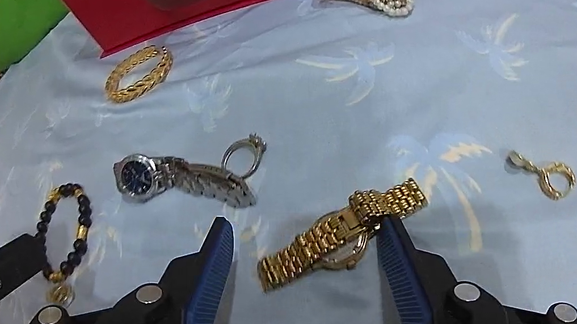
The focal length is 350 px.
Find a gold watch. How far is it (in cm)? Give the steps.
Location: (340, 235)
Edges: (324, 215), (358, 262)
Span in pixels = √((358 − 324)² + (262 − 215)²) = 58 px
Real span ≈ 2.2 cm
Distance = focal length × real span ÷ span in pixels = 350 × 2.2 ÷ 58 = 13.3 cm
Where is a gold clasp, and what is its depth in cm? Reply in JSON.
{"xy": [543, 175], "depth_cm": 11.4}
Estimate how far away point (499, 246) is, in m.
0.107
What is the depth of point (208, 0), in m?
0.259
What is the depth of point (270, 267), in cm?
12.7
